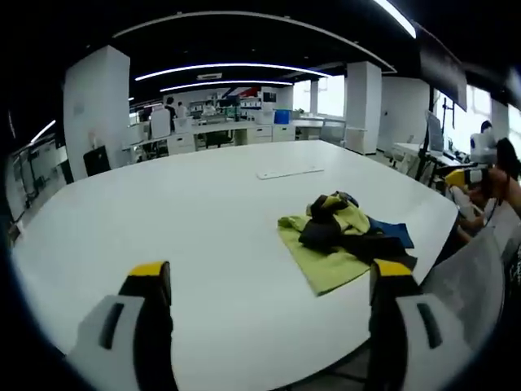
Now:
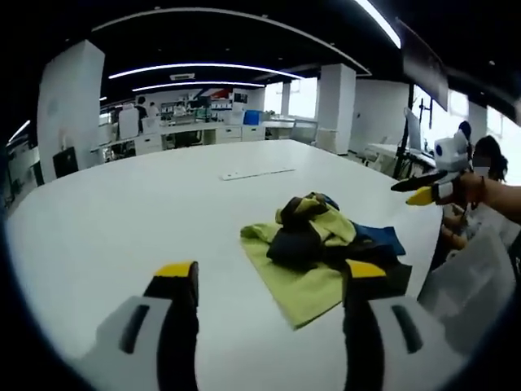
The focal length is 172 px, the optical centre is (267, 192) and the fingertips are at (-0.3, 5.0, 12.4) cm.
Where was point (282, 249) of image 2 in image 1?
[311, 236]
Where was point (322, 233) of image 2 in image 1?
[343, 224]
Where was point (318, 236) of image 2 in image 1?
[339, 227]
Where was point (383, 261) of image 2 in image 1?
[393, 252]
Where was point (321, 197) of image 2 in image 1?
[343, 195]
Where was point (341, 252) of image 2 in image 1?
[357, 240]
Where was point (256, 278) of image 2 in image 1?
[288, 258]
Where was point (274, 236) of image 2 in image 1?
[305, 226]
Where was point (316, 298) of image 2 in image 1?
[336, 273]
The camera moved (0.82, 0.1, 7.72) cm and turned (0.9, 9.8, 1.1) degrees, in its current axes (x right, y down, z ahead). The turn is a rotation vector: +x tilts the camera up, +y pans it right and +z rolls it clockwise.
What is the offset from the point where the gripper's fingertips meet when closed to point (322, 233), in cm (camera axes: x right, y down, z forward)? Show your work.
In image 1: (343, 224)
Lens distortion: too large to triangulate
Depth by eye ≈ 26.6 cm
Right of the camera ≈ 9.0 cm
Down from the camera ≈ 6.7 cm
Offset = (right, down, depth) - fingertips = (9.0, 6.7, 26.6) - (-0.3, 5.0, 12.4) = (9.3, 1.7, 14.2) cm
If I closed now, would that point be between the fingertips? no
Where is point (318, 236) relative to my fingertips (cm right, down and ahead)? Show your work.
In image 1: (339, 227)
Lens distortion: too large to triangulate
Depth by eye ≈ 26.0 cm
Right of the camera ≈ 8.1 cm
Down from the camera ≈ 7.1 cm
Offset = (right, down, depth) - fingertips = (8.1, 7.1, 26.0) - (-0.3, 5.0, 12.4) = (8.4, 2.1, 13.6) cm
If I closed now, would that point be between the fingertips? no
